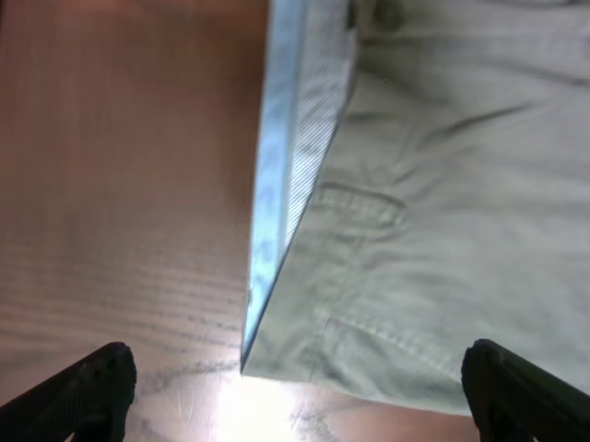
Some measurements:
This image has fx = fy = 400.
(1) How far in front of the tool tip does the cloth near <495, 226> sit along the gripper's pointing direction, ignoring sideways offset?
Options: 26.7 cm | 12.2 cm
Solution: 12.2 cm
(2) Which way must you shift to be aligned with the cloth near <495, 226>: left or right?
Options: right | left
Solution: right
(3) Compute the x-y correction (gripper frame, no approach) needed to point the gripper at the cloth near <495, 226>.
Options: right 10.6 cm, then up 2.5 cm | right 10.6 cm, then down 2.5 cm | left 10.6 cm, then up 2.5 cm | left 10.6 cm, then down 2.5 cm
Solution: right 10.6 cm, then down 2.5 cm
